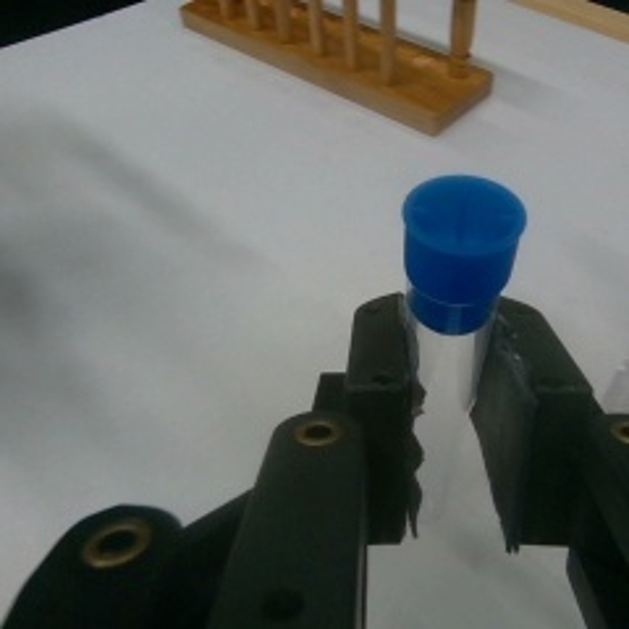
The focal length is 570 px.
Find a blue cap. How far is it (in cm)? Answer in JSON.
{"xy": [462, 247], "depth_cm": 6.1}
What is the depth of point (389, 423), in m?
0.08
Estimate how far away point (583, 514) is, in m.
0.07
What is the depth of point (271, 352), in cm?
24.6
